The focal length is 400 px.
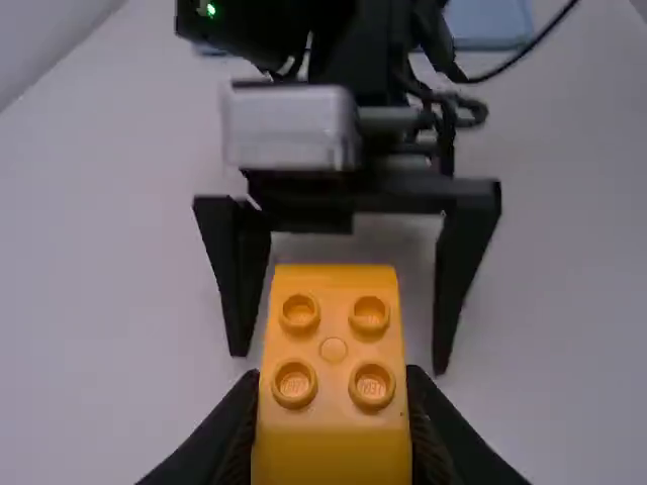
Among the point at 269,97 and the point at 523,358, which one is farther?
the point at 523,358

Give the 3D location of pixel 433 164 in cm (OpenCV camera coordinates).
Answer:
(4.5, -3.6, 17.5)

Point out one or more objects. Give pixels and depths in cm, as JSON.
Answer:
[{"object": "yellow block", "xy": [334, 345], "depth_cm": 8.8}]

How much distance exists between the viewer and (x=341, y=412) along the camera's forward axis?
79mm

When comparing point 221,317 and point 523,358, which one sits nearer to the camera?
point 523,358

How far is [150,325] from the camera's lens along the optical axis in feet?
0.79

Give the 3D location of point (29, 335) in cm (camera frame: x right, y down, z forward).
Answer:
(-19.0, 5.6, 24.5)

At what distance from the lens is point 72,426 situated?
0.21 metres

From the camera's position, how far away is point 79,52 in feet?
1.65

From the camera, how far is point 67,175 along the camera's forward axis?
344 mm

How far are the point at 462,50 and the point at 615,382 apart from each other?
13.58 inches

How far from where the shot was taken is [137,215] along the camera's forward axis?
302mm

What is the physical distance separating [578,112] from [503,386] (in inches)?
9.97

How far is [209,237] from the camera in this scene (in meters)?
0.18

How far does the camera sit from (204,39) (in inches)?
7.57

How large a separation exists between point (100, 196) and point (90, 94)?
0.601 ft

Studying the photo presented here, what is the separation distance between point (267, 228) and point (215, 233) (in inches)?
1.67

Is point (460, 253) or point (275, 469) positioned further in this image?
point (460, 253)
